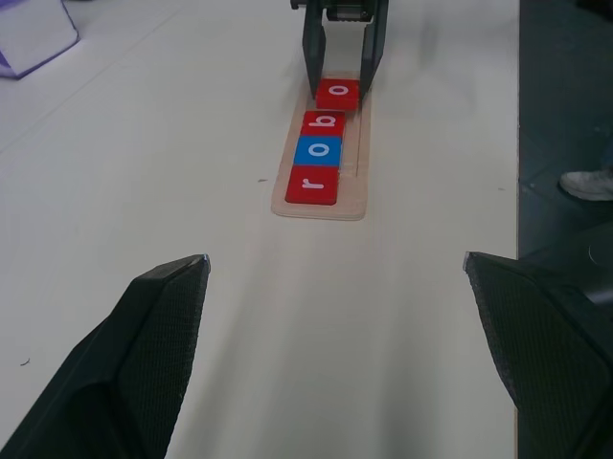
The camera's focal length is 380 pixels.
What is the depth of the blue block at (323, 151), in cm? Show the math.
True size ~ 3.2 cm
Opposite edges: (296, 150), (340, 152)
Apparent size = sqrt((340 - 296)**2 + (152 - 150)**2) = 44 px
Depth = focal length * true size / apparent size = 380 * 3.2 / 44 = 27.6 cm
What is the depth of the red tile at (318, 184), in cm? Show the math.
True size ~ 3.2 cm
Opposite edges: (289, 183), (337, 186)
Apparent size = sqrt((337 - 289)**2 + (186 - 183)**2) = 48 px
Depth = focal length * true size / apparent size = 380 * 3.2 / 48 = 25.3 cm
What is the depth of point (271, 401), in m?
0.175
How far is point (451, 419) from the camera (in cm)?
16.6
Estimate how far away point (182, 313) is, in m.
0.083
